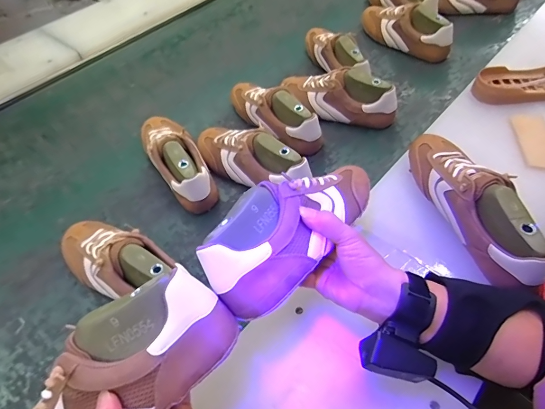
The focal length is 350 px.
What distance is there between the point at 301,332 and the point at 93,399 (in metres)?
0.223

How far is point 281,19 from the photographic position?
1.009 metres

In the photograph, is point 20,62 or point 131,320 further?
point 20,62

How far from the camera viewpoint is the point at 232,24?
41.05 inches

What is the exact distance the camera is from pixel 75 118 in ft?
2.754

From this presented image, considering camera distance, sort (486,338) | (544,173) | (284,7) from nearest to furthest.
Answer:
(486,338) < (544,173) < (284,7)

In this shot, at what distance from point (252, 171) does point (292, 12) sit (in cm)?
67.4

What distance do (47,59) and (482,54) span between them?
109.6 centimetres

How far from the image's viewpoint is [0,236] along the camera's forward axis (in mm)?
652

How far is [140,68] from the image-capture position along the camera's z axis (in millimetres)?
968

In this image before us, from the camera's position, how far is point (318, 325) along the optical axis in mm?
429

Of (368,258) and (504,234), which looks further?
(504,234)

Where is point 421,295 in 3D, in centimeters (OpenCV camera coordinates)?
(14.4, 8.7, 33.0)

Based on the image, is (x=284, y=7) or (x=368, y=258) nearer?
(x=368, y=258)

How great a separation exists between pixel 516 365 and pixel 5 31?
1656mm

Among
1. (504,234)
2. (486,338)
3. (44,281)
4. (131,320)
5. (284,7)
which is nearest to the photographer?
(131,320)

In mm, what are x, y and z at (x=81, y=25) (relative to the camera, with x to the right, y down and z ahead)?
(-544, -512, 1056)

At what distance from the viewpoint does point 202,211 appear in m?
0.638

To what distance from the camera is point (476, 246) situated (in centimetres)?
41.5

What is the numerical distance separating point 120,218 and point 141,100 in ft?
1.132

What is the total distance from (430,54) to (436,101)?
179mm

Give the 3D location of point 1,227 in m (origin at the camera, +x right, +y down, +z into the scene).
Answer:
(-0.478, 0.041, 0.664)

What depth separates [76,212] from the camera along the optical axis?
0.668 m
